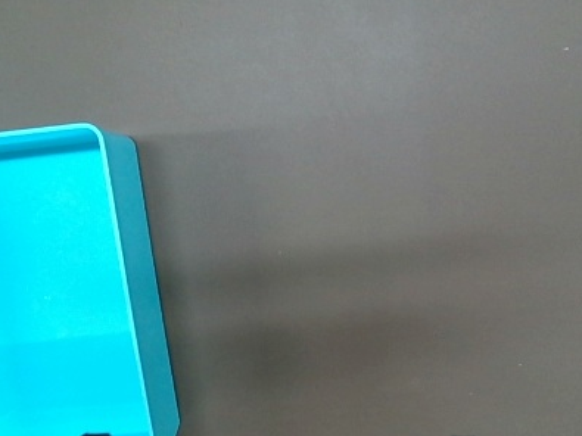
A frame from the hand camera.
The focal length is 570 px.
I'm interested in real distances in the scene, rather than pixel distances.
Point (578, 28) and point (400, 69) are 16.2 cm apart.
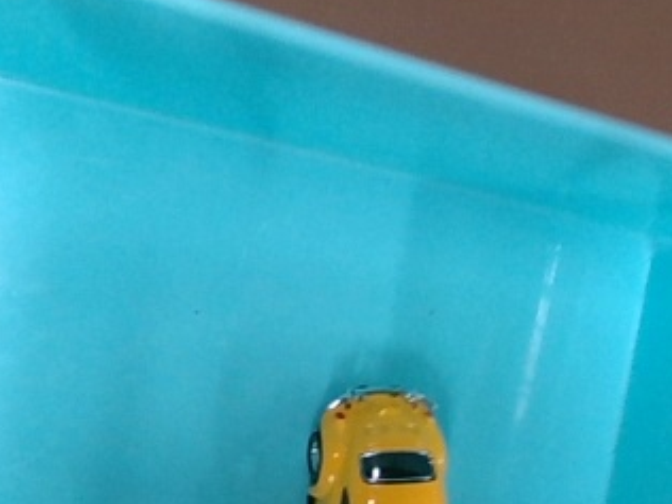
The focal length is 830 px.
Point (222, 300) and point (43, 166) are 6.2 cm apart.
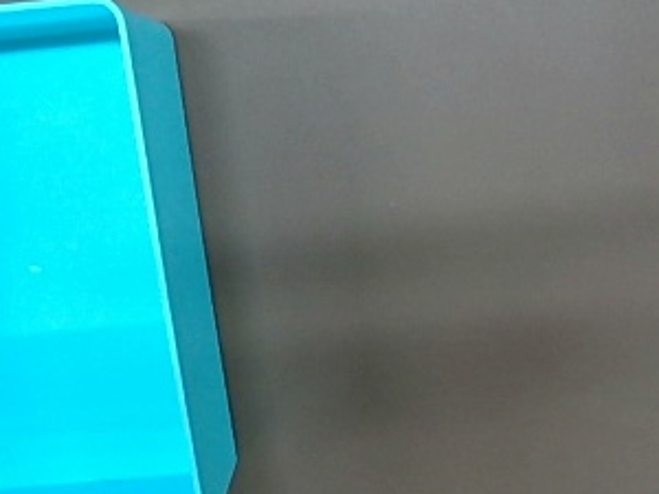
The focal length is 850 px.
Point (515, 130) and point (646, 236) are 10.7 cm apart.
